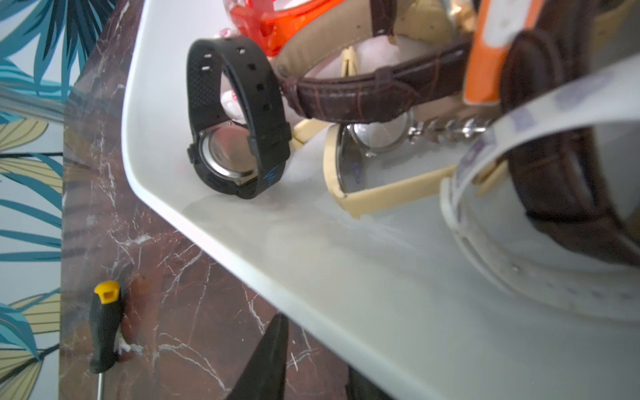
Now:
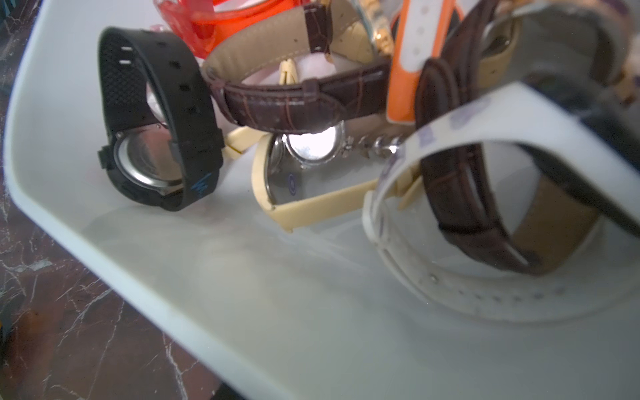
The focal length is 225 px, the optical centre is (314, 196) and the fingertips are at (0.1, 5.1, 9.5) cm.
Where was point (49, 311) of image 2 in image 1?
[152, 276]
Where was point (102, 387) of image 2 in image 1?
[199, 335]
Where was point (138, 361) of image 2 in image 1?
[226, 314]
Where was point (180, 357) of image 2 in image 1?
[262, 311]
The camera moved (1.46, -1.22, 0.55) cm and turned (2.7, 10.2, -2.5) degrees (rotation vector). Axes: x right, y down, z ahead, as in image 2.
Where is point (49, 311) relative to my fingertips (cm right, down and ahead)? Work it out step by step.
Match in image 1: (152, 276)
Lens distortion: small
Without the rotation = (152, 276) rotated by (-2.7, -10.2, 2.5) degrees = (73, 294)
Shift in x = 73 - 49 = 24 px
Pixels from centre = 73 - 314 = -241 px
Depth = (focal length * move right - pixels from centre * move ahead) / shift = (225 * 1.46 - (-241) * 0.55) / 24 = (328.5 - (-132.55)) / 24 = 461.05 / 24 = 19.2 cm
Right of the camera ~ -22.6 cm
Down from the camera ~ 9.2 cm
From the fingertips = (right, down, depth) - fingertips = (-22.6, 9.2, 19.2) - (0.1, 5.1, 9.5) = (-22.7, 4.1, 9.7) cm
Between the fingers? no
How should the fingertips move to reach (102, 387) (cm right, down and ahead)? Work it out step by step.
Match in image 1: (199, 335)
Lens distortion: small
Without the rotation = (199, 335) rotated by (-2.7, -10.2, 2.5) degrees = (130, 362)
Shift in x = 130 - 102 = 28 px
Pixels from centre = 130 - 314 = -184 px
Depth = (focal length * move right - pixels from centre * move ahead) / shift = (225 * 1.46 - (-184) * 0.55) / 28 = (328.5 - (-101.2)) / 28 = 429.7 / 28 = 15.3 cm
Right of the camera ~ -14.4 cm
Down from the camera ~ 12.1 cm
From the fingertips = (right, down, depth) - fingertips = (-14.4, 12.1, 15.3) - (0.1, 5.1, 9.5) = (-14.5, 7.0, 5.8) cm
Between the fingers? no
